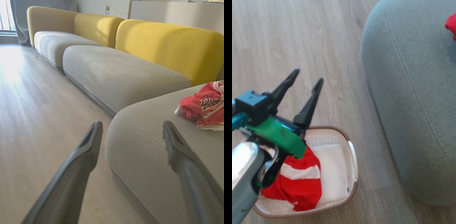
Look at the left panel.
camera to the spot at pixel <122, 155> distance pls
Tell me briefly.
51.8 cm.
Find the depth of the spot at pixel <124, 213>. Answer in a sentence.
It's 56.3 cm away.
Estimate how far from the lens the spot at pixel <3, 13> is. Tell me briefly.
Somewhere near 299.6 cm.
